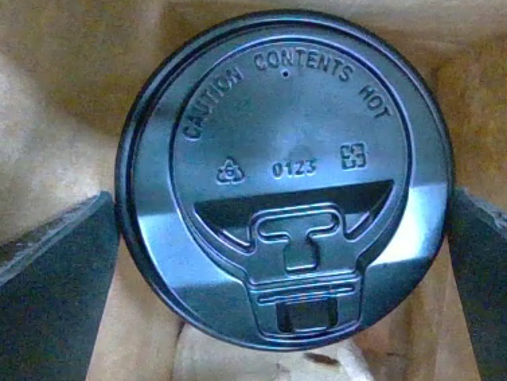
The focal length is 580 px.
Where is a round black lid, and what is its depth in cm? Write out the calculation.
Pixel: (284, 159)
Endpoints: (283, 11), (283, 349)
Apparent size = 349 - 11 = 338 px
Real size ≈ 8.1 cm
Depth = focal length · real size / apparent size = 580 · 8.1 / 338 = 13.9 cm
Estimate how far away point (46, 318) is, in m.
0.105
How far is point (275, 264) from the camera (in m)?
0.139
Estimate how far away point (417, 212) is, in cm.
14.3
